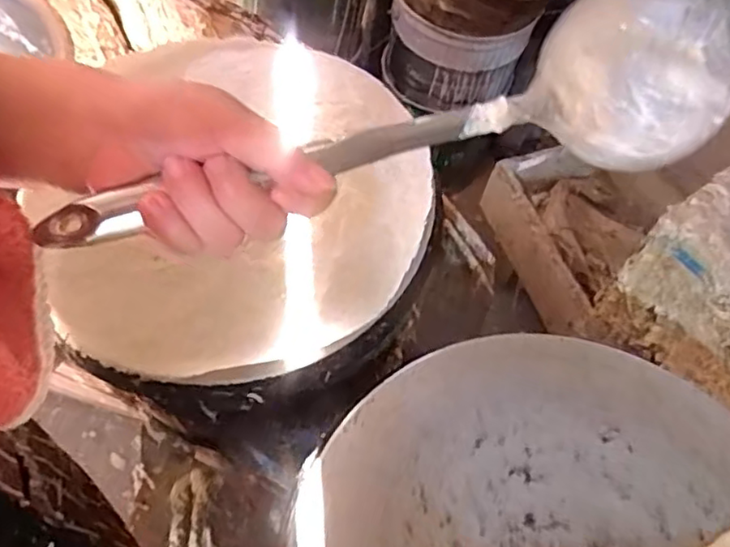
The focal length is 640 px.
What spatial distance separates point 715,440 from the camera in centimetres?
49.5

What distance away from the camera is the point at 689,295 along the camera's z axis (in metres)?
0.642

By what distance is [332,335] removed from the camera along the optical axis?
0.527 metres

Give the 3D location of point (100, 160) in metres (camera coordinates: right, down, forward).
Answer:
(-0.117, -0.050, 0.276)

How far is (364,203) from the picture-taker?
585 millimetres

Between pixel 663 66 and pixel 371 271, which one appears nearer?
pixel 663 66

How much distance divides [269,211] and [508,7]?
957 millimetres

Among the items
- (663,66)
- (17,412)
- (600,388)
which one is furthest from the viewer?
(600,388)

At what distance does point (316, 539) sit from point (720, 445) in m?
0.306

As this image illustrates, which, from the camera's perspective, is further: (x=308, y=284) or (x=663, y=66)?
(x=308, y=284)

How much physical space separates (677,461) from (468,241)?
36.4cm

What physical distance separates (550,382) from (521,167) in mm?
980

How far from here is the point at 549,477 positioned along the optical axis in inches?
18.74

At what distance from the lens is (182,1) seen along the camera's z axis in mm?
1008

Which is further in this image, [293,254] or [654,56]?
[293,254]

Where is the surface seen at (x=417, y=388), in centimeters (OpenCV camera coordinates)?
(4.1, 9.0, 51.1)

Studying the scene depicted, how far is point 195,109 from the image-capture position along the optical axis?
268 mm

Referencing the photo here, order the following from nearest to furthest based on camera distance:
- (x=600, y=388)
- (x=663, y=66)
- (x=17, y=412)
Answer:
1. (x=17, y=412)
2. (x=663, y=66)
3. (x=600, y=388)

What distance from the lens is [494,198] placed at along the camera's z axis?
1390 mm

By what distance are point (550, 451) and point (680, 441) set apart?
9.8 cm

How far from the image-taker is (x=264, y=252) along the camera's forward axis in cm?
54.9

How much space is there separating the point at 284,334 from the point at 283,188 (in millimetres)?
265

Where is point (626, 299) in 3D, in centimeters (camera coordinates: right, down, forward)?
(28.6, 2.7, 71.4)
